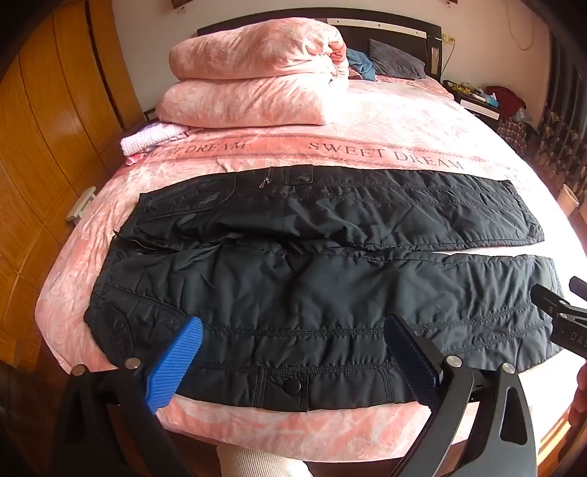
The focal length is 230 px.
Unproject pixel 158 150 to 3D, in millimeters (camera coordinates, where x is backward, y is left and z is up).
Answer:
(-632, 469, 348)

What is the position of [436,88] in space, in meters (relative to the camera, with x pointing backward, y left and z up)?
(-0.967, -0.950, 1.065)

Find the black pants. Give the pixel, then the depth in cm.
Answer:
(312, 264), 29.0 cm

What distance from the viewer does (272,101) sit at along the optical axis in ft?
1.768

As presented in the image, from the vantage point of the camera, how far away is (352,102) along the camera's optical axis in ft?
2.356

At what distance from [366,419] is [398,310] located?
0.134 meters

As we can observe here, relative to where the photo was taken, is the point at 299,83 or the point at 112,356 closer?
the point at 112,356

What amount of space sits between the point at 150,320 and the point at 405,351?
289mm

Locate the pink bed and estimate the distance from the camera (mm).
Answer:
(330, 121), 587 mm

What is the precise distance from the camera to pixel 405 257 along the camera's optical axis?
0.281 m

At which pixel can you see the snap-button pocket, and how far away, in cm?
[290, 385], 20.8 cm

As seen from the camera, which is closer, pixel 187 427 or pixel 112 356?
pixel 187 427

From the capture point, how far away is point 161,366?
0.067 meters

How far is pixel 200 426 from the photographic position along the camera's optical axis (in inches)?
7.23

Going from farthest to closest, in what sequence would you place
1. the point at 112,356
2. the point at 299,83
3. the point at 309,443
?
the point at 299,83
the point at 112,356
the point at 309,443

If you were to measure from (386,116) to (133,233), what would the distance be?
80.1cm

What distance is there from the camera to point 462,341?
0.207 meters

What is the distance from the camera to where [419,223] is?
0.320m

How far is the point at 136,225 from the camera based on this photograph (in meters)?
0.358

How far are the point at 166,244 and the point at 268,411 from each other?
286 millimetres
